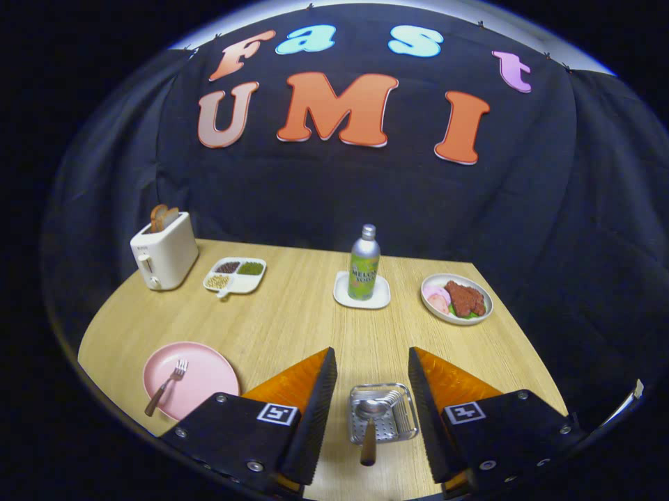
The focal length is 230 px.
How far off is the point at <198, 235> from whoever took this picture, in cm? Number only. 99.4
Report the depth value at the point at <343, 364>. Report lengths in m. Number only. 0.362
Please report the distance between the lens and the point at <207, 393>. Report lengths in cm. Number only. 26.5
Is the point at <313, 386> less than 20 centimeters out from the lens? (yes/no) Yes.
